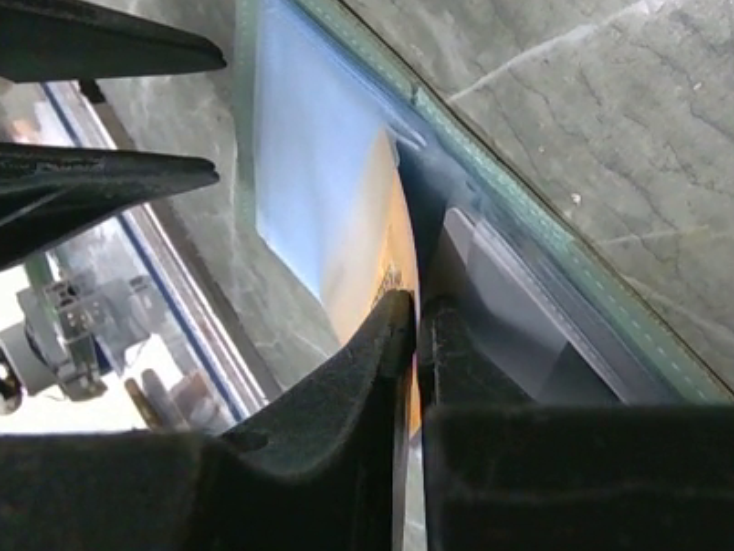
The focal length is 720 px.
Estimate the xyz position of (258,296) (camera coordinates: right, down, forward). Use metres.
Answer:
(-0.042, 0.008, 0.293)

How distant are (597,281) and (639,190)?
20mm

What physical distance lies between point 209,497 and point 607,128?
9.2 centimetres

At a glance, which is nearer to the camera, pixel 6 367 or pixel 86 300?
pixel 86 300

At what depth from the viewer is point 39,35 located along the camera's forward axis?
0.641 ft

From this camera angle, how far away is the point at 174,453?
0.116ft

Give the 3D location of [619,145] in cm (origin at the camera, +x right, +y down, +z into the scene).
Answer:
(3.9, -2.0, 10.7)

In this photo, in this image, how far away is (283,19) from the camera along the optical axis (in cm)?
16.2

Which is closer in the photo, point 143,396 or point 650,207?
point 650,207

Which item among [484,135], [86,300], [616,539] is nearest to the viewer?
[616,539]

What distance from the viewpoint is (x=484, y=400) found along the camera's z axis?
0.088 meters

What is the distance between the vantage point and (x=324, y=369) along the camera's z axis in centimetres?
10.4

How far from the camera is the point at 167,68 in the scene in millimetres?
215

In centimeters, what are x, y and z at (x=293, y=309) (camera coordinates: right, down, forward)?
(-2.6, 1.2, 26.6)

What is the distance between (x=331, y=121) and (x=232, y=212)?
0.117 metres

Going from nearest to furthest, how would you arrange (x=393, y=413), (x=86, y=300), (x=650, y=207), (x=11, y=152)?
1. (x=393, y=413)
2. (x=650, y=207)
3. (x=11, y=152)
4. (x=86, y=300)

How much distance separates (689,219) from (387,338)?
0.164 ft

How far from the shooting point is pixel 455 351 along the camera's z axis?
10.7 cm

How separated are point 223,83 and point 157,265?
0.211 metres

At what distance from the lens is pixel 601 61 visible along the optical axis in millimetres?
102

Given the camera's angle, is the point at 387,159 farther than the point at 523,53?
Yes

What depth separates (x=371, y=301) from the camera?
18.1 cm

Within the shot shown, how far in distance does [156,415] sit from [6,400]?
0.505 metres
